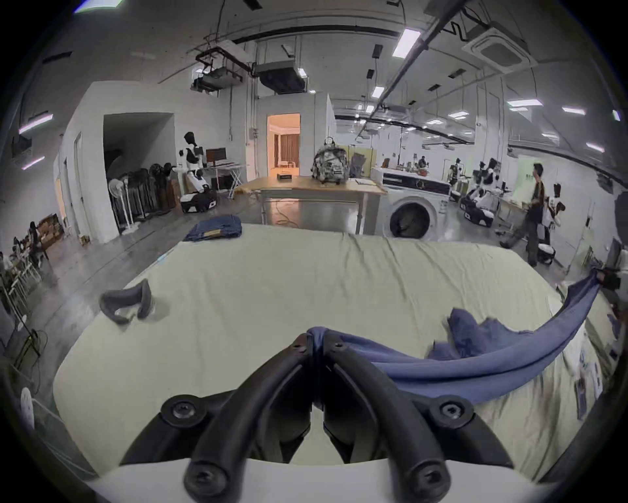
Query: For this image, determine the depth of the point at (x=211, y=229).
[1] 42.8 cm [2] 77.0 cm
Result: 2
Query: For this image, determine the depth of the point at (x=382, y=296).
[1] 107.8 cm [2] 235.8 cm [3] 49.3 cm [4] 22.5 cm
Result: 3
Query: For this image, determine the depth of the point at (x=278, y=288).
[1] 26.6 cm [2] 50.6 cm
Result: 2
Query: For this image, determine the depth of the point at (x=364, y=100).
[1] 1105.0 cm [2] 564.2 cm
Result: 2
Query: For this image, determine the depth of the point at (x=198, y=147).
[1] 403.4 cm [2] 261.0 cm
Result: 2
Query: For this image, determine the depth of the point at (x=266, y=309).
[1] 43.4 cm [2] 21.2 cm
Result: 1
